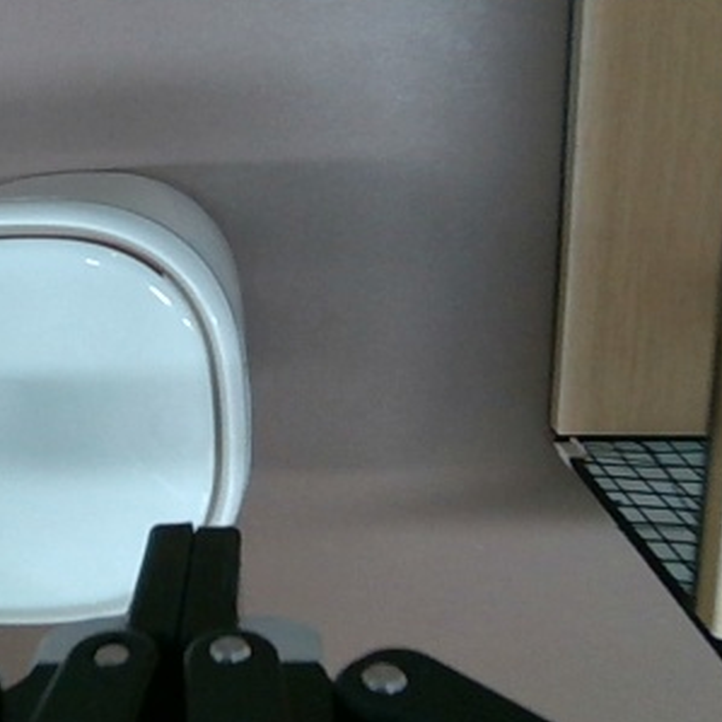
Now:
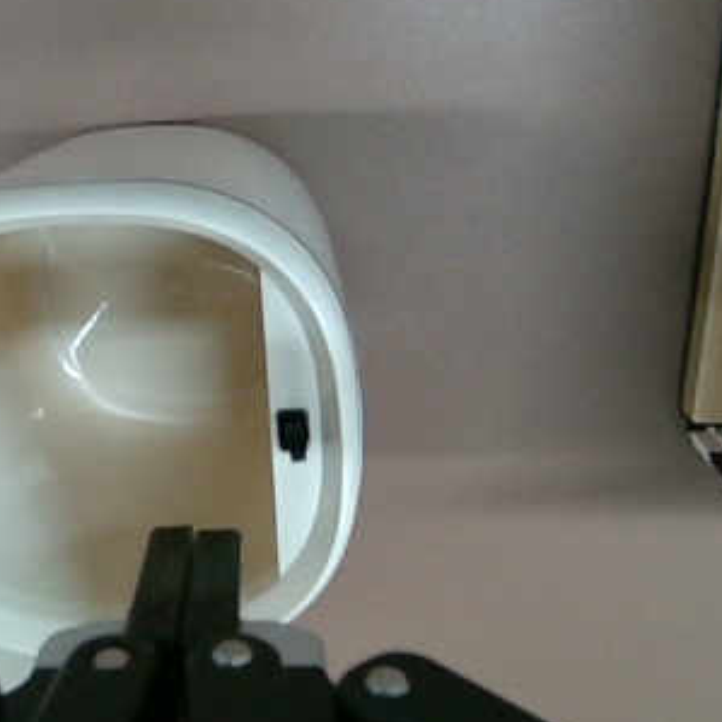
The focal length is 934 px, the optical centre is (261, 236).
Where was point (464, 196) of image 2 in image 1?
[354, 236]
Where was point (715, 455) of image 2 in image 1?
[575, 460]
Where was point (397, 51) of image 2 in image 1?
[293, 111]
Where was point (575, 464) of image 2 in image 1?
[461, 477]
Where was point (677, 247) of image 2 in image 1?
[538, 280]
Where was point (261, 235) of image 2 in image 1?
[170, 251]
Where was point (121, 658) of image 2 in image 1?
on the gripper
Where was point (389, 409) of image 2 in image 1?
[294, 428]
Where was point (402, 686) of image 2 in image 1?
on the gripper
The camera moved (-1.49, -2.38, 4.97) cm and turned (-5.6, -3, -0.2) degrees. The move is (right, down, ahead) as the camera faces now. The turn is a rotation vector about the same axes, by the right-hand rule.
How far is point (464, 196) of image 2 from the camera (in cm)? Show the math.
In image 1: (354, 236)
Lens distortion: small
With the camera's turn undone = (354, 236) rotated by (5.6, 3, 0.2) degrees = (404, 145)
Parallax in x = 404 - 464 = -60 px
Pixels from centre = 404 - 261 = 143 px
Depth = (focal length * move right - pixels from centre * move ahead) / parallax = (934 * (-1.49) - 143 * 4.97) / (-60) = (-1391.66 - 710.71) / (-60) = -2102.37 / (-60) = 35.0 cm
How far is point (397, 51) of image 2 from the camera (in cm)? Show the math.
In image 1: (293, 111)
Lens distortion: small
With the camera's turn undone = (293, 111) rotated by (5.6, 3, 0.2) degrees = (344, 16)
Parallax in x = 344 - 397 = -53 px
Pixels from centre = 344 - 261 = 83 px
Depth = (focal length * move right - pixels from centre * move ahead) / parallax = (934 * (-1.49) - 83 * 4.97) / (-53) = (-1391.66 - 412.51) / (-53) = -1804.17 / (-53) = 34.0 cm
